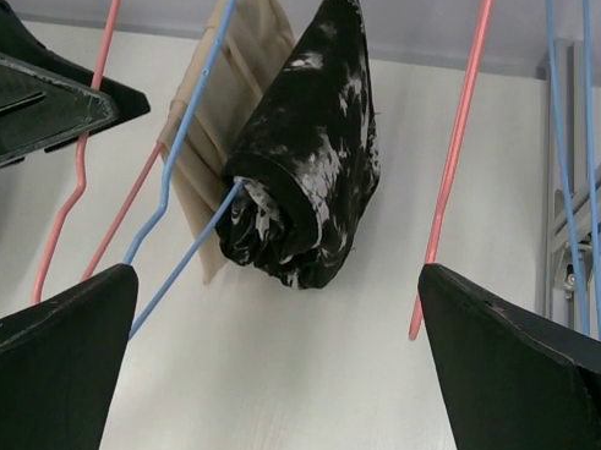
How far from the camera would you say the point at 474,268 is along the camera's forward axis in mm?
582

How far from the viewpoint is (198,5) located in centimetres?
76.0

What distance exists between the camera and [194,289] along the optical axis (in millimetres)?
615

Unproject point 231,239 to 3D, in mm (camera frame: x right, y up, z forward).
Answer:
(-65, -13, 455)

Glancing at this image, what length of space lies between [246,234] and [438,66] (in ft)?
1.44

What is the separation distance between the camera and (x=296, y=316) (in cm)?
58.5

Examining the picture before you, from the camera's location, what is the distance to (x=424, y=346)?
1.816ft

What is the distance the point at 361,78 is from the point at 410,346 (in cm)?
30.7

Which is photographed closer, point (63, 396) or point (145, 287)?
point (63, 396)

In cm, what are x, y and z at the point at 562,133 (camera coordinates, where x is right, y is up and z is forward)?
(32.9, 11.5, 60.2)

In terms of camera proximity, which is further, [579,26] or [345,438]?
[579,26]

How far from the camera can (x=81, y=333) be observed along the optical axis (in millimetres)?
108

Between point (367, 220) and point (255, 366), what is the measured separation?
0.23 meters

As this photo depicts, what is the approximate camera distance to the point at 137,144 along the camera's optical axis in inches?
28.33

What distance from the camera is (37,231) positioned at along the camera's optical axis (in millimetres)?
679

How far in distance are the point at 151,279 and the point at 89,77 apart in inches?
15.07

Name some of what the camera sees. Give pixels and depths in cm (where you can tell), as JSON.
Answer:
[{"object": "bare pink wire hanger", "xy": [464, 119]}, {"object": "blue wire hanger", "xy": [209, 54]}, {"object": "plain beige folded cloth garment", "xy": [224, 93], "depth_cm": 41.1}]

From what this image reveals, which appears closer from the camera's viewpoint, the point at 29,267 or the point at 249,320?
the point at 249,320
